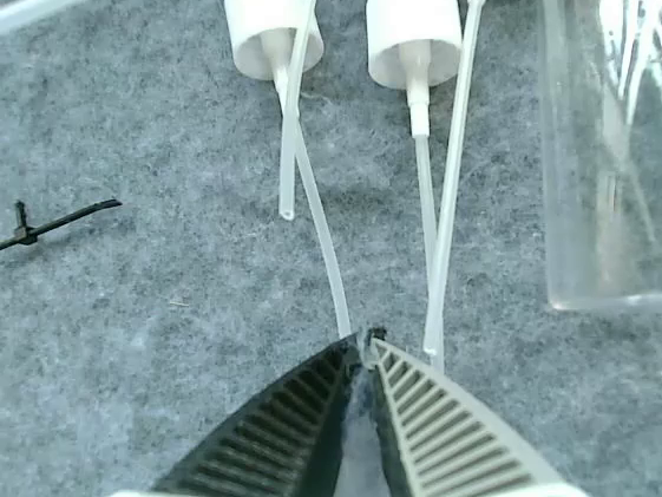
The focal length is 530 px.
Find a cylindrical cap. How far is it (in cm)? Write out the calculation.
Location: (402, 13)
Edges: (368, 38), (460, 38)
Apparent size = 460 − 368 = 92 px
Physical size ≈ 2.1 cm
Depth = focal length × physical size / apparent size = 530 × 2.1 / 92 = 12.1 cm
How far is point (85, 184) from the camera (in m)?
0.16
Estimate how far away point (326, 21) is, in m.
0.14
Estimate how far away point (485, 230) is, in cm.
13.1
